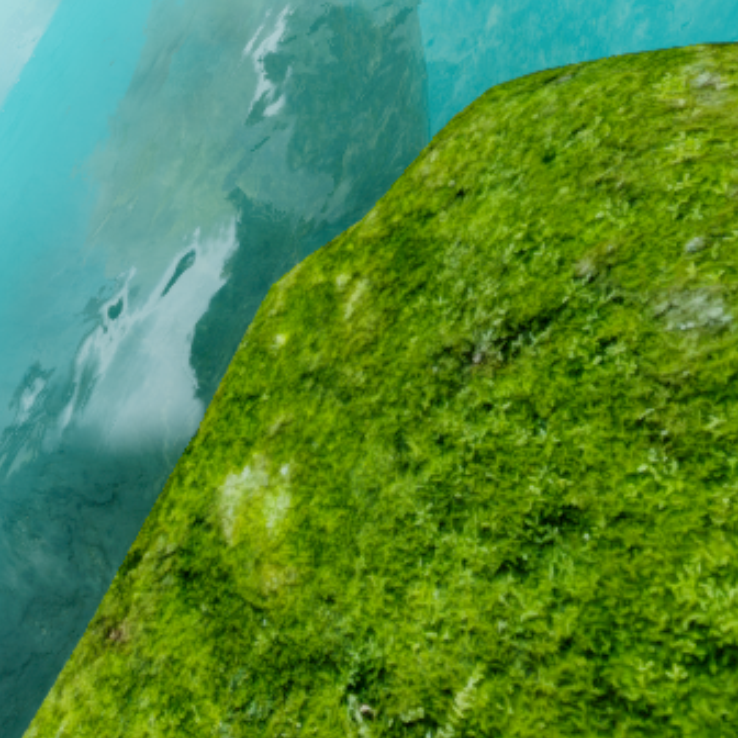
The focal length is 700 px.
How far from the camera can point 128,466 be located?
22.9m

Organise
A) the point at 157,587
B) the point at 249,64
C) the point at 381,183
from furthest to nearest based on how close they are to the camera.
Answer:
the point at 249,64 > the point at 381,183 > the point at 157,587

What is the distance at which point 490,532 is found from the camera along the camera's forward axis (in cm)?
112

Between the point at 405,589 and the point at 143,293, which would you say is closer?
the point at 405,589

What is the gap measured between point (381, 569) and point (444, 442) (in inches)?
9.6

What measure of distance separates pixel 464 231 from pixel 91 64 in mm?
29936

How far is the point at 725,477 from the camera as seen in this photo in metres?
0.89

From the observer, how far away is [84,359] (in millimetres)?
22660

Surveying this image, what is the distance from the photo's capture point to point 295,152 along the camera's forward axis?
22561 millimetres

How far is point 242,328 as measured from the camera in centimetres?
1994

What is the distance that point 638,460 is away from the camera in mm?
987

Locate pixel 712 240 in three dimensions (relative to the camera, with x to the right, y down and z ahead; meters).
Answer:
(0.49, -0.18, 0.94)

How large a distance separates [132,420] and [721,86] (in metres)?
23.0

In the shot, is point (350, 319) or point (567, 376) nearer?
point (567, 376)

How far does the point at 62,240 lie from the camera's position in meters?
25.5

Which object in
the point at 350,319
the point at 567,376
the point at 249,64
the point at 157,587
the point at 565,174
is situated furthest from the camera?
the point at 249,64

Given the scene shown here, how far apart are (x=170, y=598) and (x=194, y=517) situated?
0.17 metres

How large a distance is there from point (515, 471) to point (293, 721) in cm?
59

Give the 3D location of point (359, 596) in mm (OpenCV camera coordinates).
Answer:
(-9, 387, 1280)

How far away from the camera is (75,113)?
2617 cm

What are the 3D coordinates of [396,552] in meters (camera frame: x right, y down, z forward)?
(0.05, 0.31, 1.25)

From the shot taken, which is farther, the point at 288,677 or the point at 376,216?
the point at 376,216

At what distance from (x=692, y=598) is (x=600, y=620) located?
13cm
